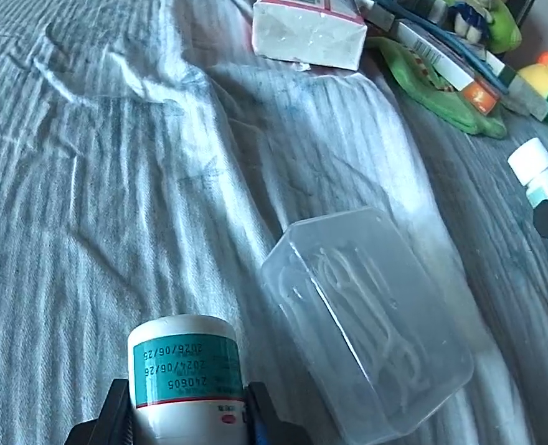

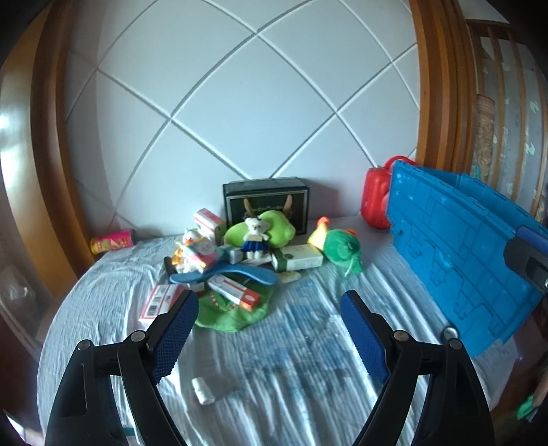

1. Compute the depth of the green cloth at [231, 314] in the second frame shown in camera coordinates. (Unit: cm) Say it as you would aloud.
forty-five centimetres
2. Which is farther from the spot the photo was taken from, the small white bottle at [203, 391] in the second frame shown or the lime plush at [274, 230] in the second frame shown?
the lime plush
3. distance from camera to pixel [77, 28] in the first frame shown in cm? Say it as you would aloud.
twenty-seven centimetres
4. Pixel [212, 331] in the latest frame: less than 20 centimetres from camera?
no
